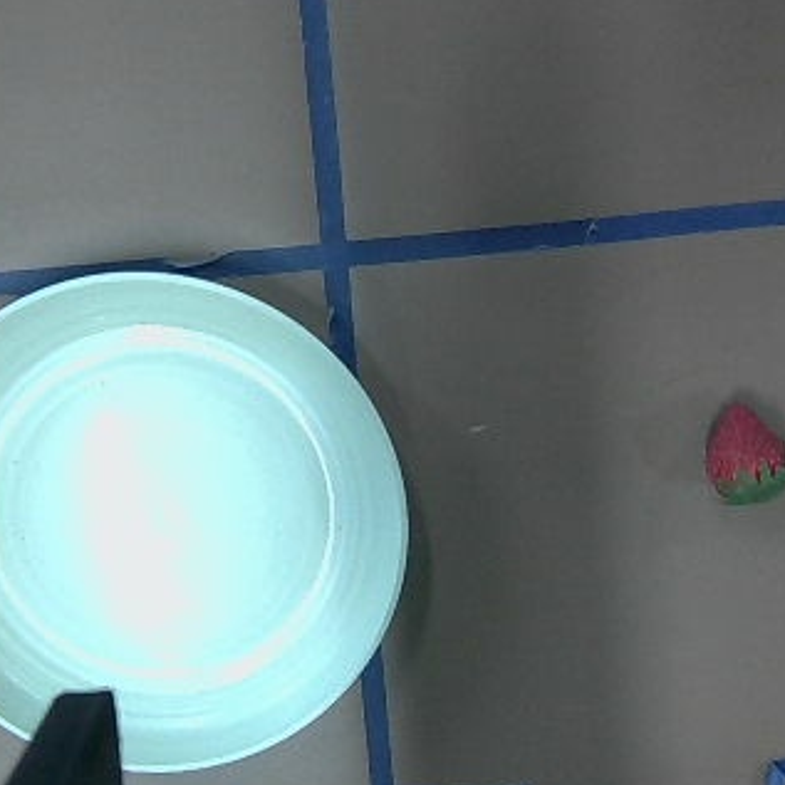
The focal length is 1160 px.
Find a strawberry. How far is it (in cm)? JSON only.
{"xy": [749, 464], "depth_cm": 44.5}
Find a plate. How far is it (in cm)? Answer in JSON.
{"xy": [149, 491], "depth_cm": 45.9}
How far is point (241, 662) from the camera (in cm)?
47.5
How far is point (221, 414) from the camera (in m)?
0.453
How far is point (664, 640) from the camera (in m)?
0.487
